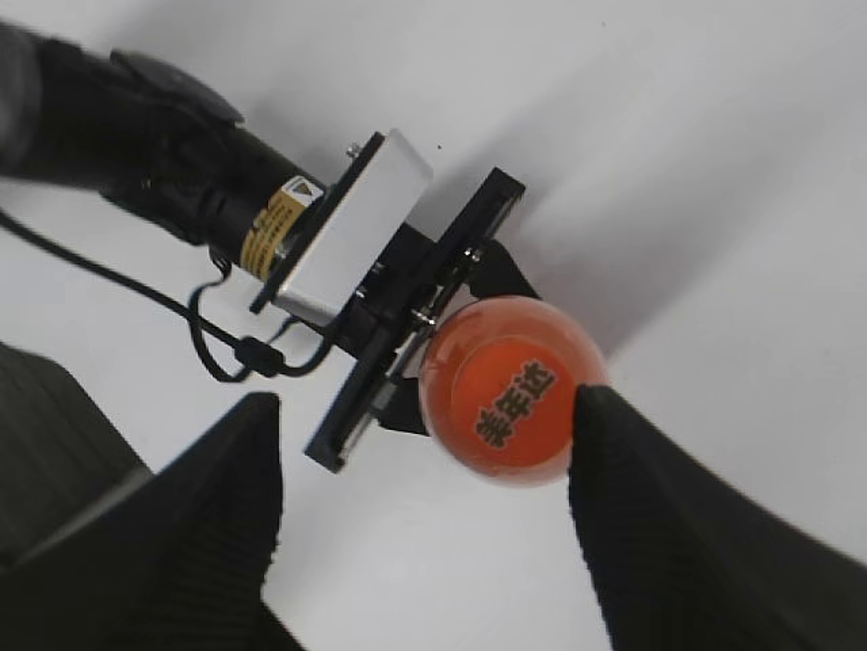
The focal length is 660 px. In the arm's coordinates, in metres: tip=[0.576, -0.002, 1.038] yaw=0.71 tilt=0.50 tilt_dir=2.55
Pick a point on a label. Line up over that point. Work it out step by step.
Label: pixel (300, 193)
Where the gripper would land: (449, 416)
Gap right in the image ~ -0.080 m
Gap up in the image ~ 0.083 m
Image right, in the arm's axes = (cos(yaw), sin(yaw)) = (cos(0.71), sin(0.71)) = (0.758, 0.652)
Image up, in the arm's axes = (-sin(yaw), cos(yaw)) = (-0.652, 0.758)
Move = gap right * image right + gap up * image up = -0.080 * (0.758, 0.652) + 0.083 * (-0.652, 0.758) = (-0.115, 0.011) m
Goal = tip + move = (0.576, -0.002) + (-0.115, 0.011) = (0.461, 0.009) m
Length of the move = sqrt((-0.115)**2 + 0.011**2) = 0.116 m
Already lined up (within 0.02 m)? 0.116 >= 0.02, so no
